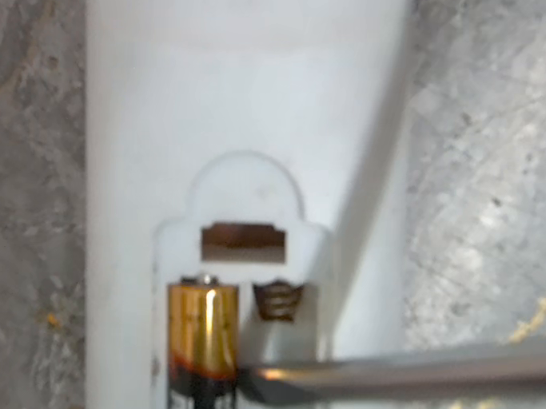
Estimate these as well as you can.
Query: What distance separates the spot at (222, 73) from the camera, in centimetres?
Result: 7 centimetres
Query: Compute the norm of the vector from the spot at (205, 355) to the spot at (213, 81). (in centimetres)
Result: 4 centimetres
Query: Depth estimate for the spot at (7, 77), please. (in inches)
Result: 4 inches
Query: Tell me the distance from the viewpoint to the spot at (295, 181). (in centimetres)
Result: 8 centimetres
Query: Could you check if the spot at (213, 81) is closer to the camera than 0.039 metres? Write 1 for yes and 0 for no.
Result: 0
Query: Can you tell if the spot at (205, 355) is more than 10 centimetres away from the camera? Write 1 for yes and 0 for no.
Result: 0
